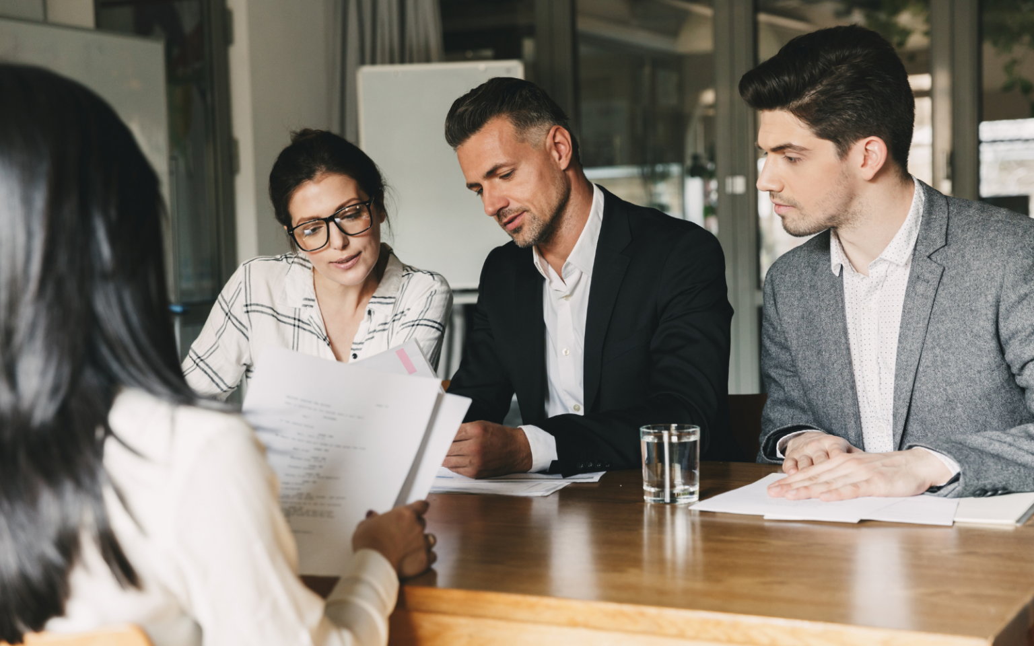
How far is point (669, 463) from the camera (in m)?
1.295
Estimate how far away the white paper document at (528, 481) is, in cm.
148.4
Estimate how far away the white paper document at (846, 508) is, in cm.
119.0
